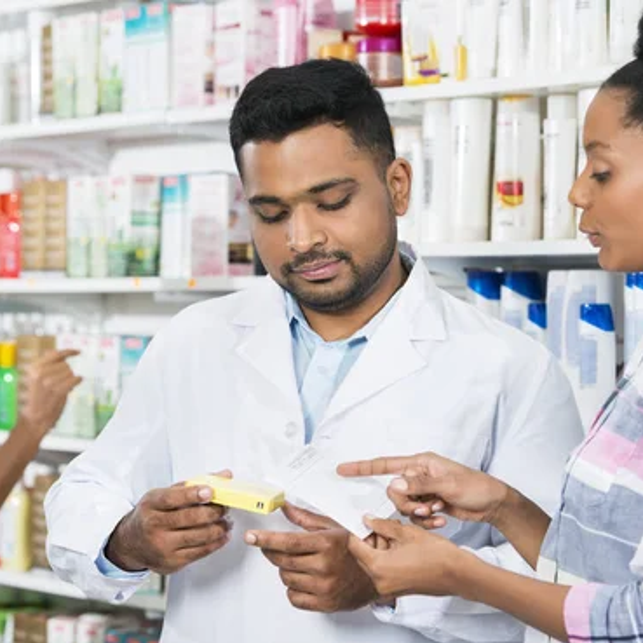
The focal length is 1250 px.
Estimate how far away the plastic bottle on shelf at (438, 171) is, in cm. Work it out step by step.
Edge pixels: (436, 100), (436, 242)
Physical size ≈ 31.5 cm
Size in pixels = 242 − 100 = 142 px
Depth = focal length × physical size / size in pixels = 1250 × 31.5 / 142 = 277.3 cm
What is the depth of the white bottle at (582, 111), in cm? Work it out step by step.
Edge pixels: (592, 88), (577, 173)
Physical size ≈ 17.7 cm
Size in pixels = √((592 − 577)² + (173 − 88)²) = 86 px
Depth = focal length × physical size / size in pixels = 1250 × 17.7 / 86 = 257.3 cm
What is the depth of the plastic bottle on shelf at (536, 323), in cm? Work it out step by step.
Edge pixels: (542, 301), (542, 343)
Physical size ≈ 8.9 cm
Size in pixels = 343 − 301 = 42 px
Depth = focal length × physical size / size in pixels = 1250 × 8.9 / 42 = 264.9 cm
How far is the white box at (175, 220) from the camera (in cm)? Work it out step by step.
Edge pixels: (173, 175), (174, 278)
Physical size ≈ 27.4 cm
Size in pixels = √((174 − 173)² + (278 − 175)²) = 103 px
Depth = focal length × physical size / size in pixels = 1250 × 27.4 / 103 = 332.5 cm
